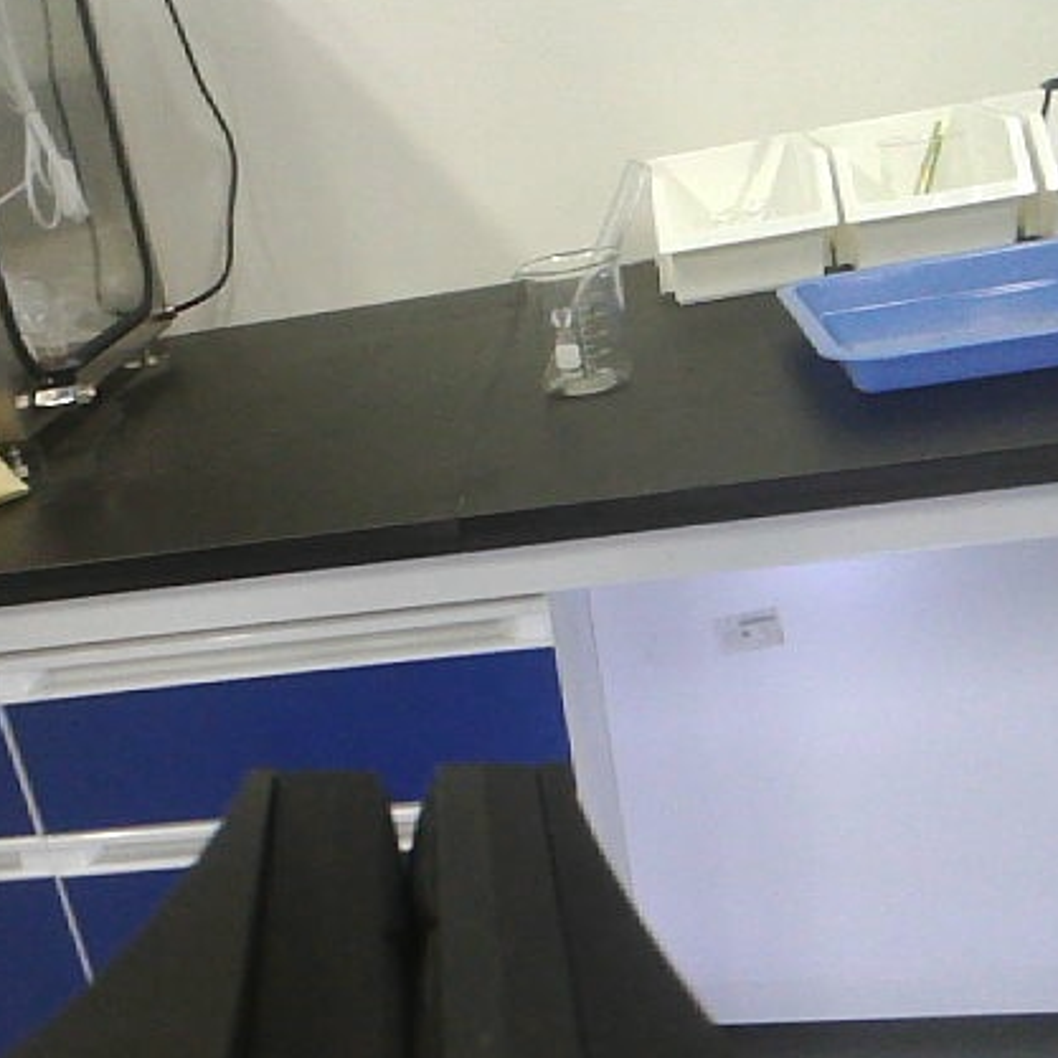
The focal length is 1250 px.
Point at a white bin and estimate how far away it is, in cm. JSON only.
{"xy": [747, 216], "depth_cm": 122.5}
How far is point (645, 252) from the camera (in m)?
1.40
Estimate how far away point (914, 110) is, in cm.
131.3
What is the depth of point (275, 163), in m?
1.44
